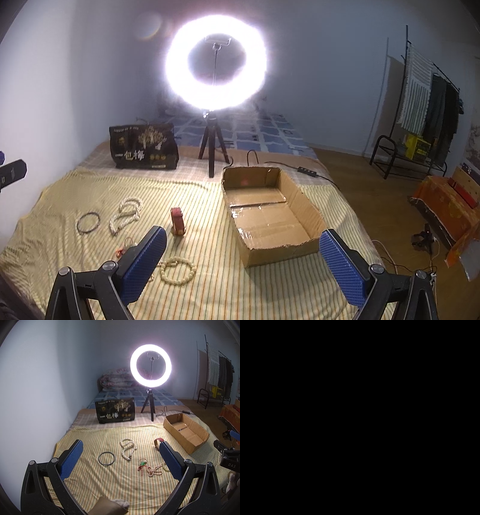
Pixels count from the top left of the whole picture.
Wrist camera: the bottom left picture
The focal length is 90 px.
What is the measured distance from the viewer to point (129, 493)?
22.0 cm

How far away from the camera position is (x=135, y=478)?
0.270 m

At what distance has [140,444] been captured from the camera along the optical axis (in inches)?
16.44

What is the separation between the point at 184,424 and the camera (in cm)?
49.6

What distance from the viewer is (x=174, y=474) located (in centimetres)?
6.3

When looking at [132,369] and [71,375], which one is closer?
[132,369]

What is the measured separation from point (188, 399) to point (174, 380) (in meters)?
0.666

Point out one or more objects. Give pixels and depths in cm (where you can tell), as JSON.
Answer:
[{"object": "dark bangle", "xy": [106, 458]}, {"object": "tripod", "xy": [150, 397], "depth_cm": 56.7}, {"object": "bed", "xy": [93, 479], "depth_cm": 26.8}, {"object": "white bead necklace", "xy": [127, 449]}, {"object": "black printed bag", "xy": [115, 412], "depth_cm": 56.7}, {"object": "cream bead strand", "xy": [156, 469]}]

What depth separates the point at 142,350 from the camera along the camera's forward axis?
394 millimetres

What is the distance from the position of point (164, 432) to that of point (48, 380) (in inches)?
26.73

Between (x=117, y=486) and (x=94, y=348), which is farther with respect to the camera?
(x=94, y=348)

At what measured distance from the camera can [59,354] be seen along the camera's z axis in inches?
15.08

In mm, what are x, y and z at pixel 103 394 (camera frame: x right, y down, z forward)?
(-227, -279, 1214)

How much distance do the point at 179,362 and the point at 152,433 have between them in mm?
1920

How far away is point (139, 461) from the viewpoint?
335mm

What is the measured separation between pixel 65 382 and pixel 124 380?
893 millimetres

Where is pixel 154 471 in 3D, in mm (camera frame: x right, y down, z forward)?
(128, 213, 283)

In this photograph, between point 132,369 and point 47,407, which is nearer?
point 47,407
